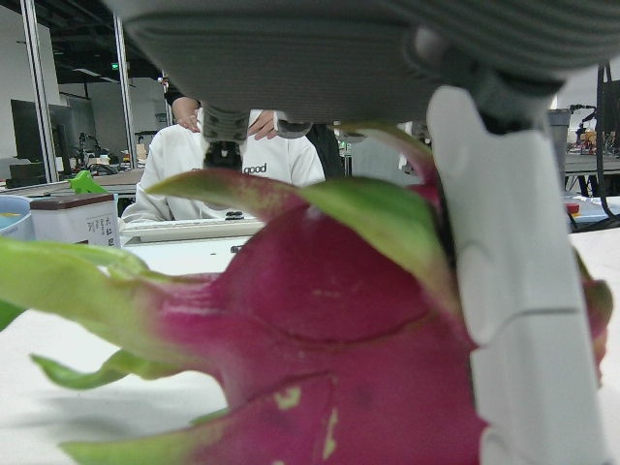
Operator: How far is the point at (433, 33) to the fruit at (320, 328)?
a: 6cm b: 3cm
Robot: a: 6cm
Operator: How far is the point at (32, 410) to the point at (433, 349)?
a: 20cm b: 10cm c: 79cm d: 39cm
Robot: a: 20cm
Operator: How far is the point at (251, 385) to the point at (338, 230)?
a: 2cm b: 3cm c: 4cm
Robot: c: 4cm
